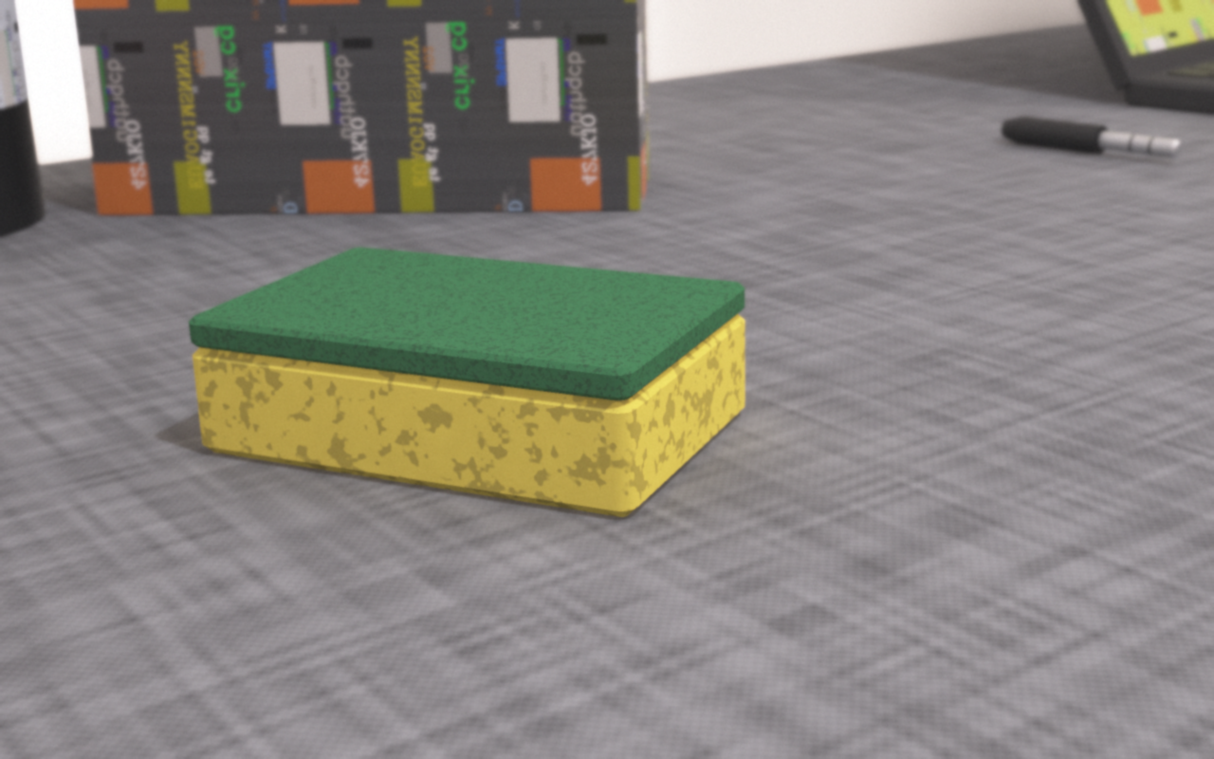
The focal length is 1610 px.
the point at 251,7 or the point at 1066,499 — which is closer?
the point at 1066,499

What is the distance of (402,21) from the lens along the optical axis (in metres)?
0.51

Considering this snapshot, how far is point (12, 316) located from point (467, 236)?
0.451 feet

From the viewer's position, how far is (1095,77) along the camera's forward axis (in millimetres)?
772

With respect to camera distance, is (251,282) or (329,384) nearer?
(329,384)

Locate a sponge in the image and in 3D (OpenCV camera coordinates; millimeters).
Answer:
(475,375), at (-24, -1, 293)

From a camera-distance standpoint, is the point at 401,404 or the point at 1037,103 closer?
the point at 401,404

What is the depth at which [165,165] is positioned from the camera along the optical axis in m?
0.53

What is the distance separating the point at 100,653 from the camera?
24.8 cm

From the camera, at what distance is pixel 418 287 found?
1.100 ft

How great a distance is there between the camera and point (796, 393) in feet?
1.16

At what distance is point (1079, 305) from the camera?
412mm

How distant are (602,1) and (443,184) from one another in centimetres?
7.9

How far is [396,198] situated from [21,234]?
0.394 feet

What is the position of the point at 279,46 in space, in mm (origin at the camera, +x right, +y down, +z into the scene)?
(-105, -107, 516)

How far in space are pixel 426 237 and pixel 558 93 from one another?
64 millimetres

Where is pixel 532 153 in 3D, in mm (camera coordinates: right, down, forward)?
(-24, -73, 521)

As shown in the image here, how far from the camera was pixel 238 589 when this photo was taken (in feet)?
0.88
